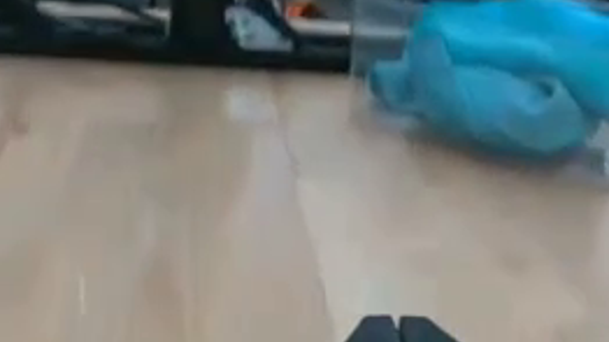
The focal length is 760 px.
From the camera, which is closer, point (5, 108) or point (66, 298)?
point (66, 298)

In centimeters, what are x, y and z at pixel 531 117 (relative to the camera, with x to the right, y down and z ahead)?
(15.8, -3.7, 52.5)

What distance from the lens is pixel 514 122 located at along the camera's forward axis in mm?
531

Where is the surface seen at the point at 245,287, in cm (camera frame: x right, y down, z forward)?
(-2.9, 5.8, 37.7)

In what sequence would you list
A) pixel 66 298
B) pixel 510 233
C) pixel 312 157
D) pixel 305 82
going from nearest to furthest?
pixel 66 298
pixel 510 233
pixel 312 157
pixel 305 82

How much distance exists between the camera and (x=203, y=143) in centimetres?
53.2

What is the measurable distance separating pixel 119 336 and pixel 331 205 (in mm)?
172

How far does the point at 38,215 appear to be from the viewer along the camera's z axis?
1.386 ft

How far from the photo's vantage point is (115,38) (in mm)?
662

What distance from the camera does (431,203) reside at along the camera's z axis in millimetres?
482

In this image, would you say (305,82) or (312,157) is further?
(305,82)

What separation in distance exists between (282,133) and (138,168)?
0.398 ft

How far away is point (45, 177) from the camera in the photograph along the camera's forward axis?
1.513 ft

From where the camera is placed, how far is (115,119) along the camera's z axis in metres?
0.56

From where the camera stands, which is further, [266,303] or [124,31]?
[124,31]

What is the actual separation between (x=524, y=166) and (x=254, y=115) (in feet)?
0.68

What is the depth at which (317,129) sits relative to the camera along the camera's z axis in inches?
22.69

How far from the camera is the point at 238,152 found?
1.722ft

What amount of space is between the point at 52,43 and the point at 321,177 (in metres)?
0.30

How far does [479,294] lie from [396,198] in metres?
0.11

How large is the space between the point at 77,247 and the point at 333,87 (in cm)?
33.3

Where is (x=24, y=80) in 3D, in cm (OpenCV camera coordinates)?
(-22.1, -7.1, 61.2)

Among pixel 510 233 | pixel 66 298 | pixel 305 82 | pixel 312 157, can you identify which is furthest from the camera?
pixel 305 82
